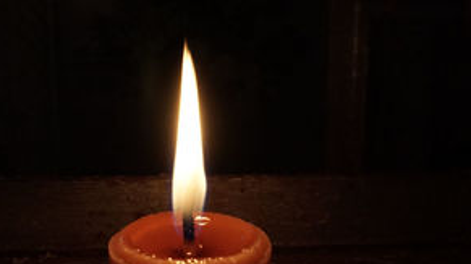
Operator: What is the distance between the camera and the spot at <217, 235>?
Robot: 188 millimetres
Operator: how far apart the candle flame @ <188, 149> and the candle top rim @ <164, 240>
Robot: 29 millimetres
Operator: Find the depth of the candle top rim.
Robot: 183 millimetres
Operator: Report the depth value at the candle flame.
Robot: 192 millimetres
Operator: How far into the scene is the spot at <183, 170>, counting from the camera?
Robot: 190 millimetres
